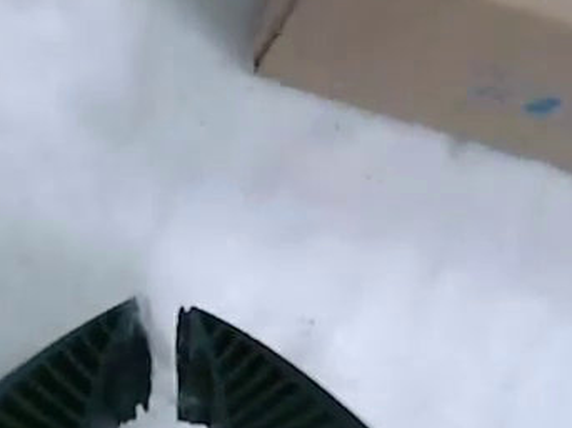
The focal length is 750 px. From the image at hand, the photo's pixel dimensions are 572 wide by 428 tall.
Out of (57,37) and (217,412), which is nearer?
(217,412)

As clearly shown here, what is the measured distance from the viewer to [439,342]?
0.165 meters

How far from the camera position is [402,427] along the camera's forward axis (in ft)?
0.526

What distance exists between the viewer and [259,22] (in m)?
0.163

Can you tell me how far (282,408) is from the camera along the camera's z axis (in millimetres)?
108

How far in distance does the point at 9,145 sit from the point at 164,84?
0.034m

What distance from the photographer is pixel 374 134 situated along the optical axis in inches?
6.62

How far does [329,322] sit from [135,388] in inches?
1.94

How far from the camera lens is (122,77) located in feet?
0.507

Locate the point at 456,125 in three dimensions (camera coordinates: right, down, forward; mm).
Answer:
(37, -19, 168)

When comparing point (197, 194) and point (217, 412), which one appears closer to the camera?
point (217, 412)

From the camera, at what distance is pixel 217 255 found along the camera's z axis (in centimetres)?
15.5

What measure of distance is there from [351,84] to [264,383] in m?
0.070

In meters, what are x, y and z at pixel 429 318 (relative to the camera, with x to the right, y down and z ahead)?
(0.031, 0.023, 0.165)

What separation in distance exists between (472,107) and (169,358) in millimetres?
80

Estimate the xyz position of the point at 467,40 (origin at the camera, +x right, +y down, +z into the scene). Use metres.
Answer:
(0.031, -0.030, 0.133)

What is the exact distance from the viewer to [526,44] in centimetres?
13.1

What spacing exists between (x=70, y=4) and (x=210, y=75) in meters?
0.032

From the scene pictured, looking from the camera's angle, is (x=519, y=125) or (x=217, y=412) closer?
(x=217, y=412)

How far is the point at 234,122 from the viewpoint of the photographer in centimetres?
16.0

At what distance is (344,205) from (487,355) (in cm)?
4.5
